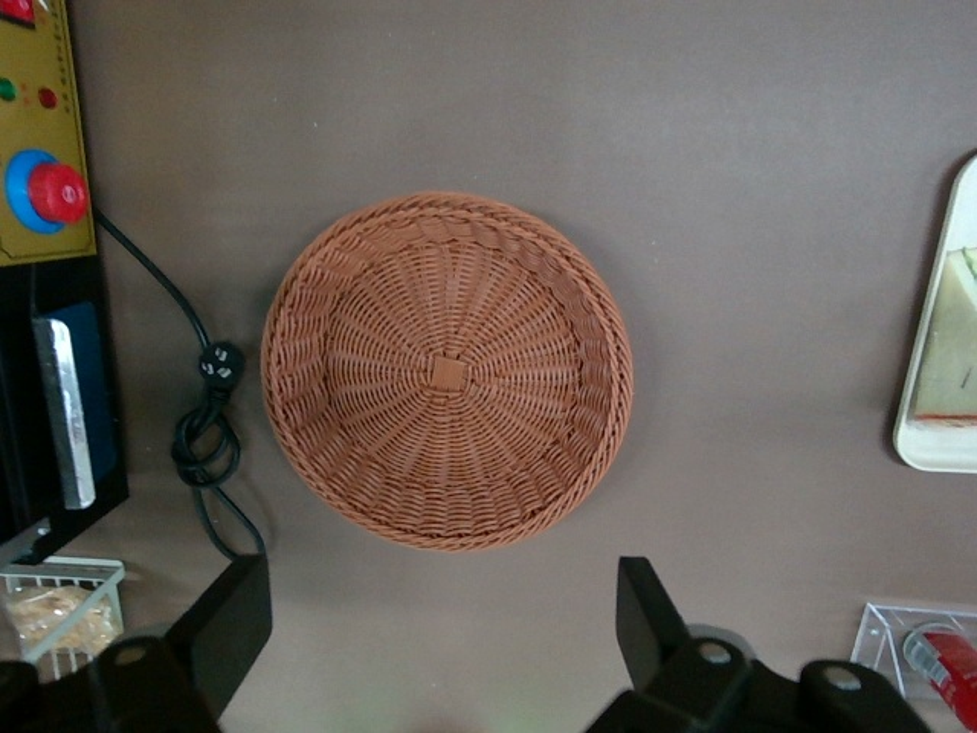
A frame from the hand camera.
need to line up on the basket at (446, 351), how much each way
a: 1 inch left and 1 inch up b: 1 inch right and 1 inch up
a
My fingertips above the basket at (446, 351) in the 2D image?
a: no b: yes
a
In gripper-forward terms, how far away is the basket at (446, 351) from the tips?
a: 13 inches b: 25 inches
a
